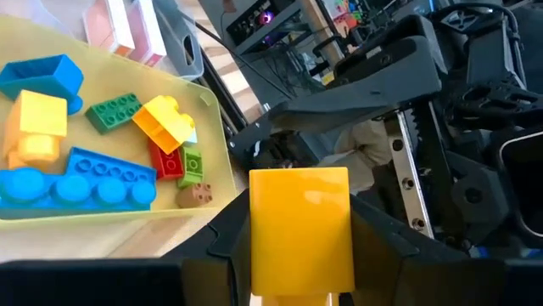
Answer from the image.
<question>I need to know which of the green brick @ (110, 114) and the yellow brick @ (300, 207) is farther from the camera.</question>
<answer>the green brick</answer>
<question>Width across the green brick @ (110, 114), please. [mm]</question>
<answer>33 mm</answer>
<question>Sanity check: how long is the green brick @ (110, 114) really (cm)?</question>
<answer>6.3 cm</answer>
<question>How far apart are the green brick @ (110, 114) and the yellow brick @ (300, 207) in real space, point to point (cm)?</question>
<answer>32.7 cm</answer>
